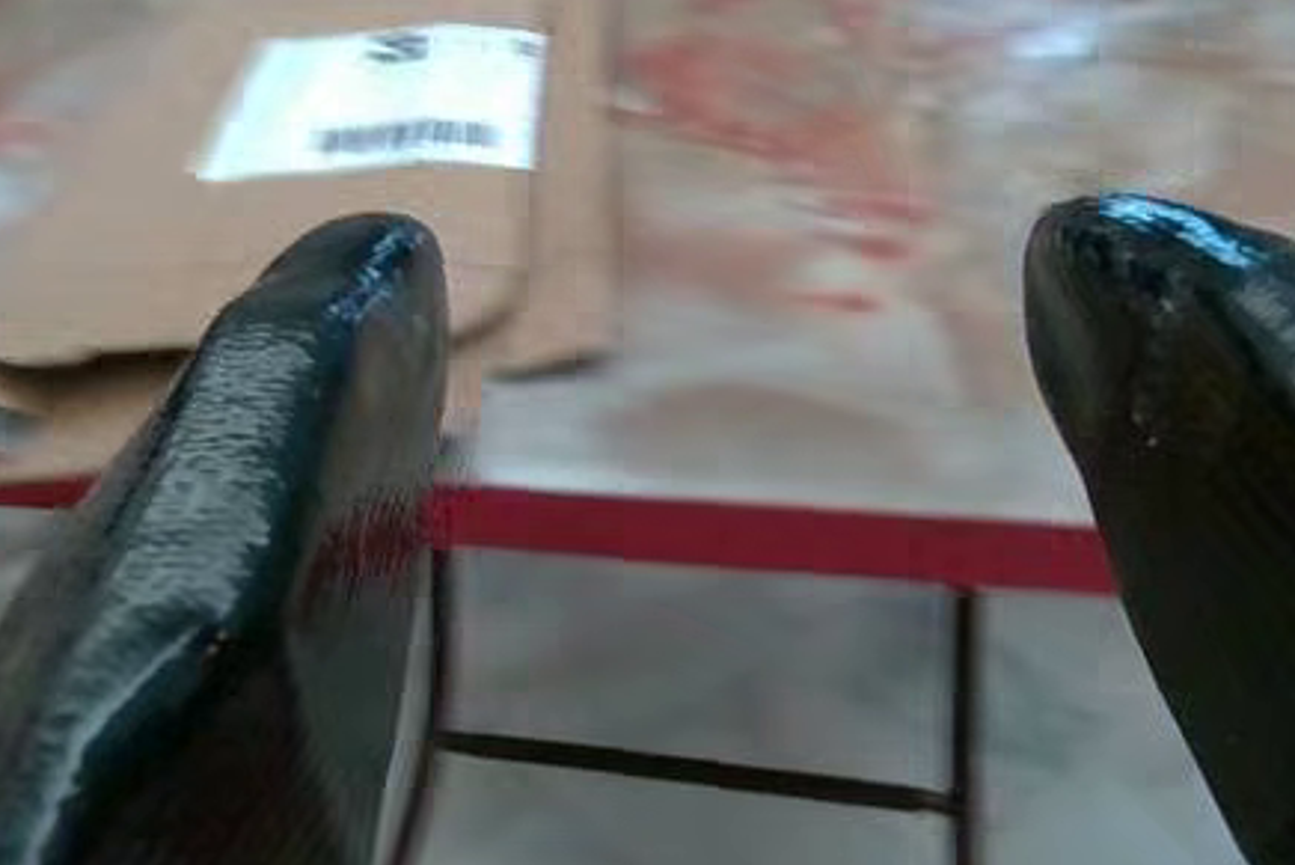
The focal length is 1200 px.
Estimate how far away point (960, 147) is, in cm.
31.2
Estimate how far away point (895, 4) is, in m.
0.385
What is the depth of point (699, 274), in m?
0.282
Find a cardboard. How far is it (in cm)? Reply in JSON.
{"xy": [111, 283], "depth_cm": 28.8}
